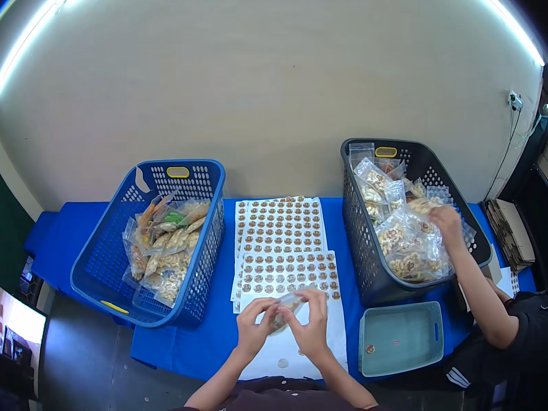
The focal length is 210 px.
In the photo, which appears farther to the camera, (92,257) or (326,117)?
(326,117)

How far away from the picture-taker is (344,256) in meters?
0.769

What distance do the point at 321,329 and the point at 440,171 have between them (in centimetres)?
74.4

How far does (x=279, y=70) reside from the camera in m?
0.670

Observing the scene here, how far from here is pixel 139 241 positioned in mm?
701

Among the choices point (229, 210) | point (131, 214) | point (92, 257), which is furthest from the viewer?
point (229, 210)

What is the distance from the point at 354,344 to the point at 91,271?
35.56 inches

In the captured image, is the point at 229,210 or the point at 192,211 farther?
the point at 229,210

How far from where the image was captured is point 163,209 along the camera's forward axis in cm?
74.6

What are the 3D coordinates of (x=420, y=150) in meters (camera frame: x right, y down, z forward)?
(0.612, -0.230, 0.697)

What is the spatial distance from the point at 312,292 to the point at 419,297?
0.546 m

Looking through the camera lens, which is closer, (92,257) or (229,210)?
(92,257)

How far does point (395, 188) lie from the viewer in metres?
0.611

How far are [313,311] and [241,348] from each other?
0.149 metres

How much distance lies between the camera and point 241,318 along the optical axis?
32.5 cm

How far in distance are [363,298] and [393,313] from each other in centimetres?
13.1

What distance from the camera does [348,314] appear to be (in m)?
0.612

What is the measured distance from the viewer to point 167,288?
2.138 ft

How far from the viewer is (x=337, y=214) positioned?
2.979ft

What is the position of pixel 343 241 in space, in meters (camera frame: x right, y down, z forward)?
(0.282, 0.145, 0.814)

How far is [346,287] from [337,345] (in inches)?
8.49

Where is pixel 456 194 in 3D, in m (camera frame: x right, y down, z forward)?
(0.658, -0.041, 0.538)

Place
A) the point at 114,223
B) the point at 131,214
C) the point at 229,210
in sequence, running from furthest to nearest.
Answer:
the point at 229,210, the point at 131,214, the point at 114,223
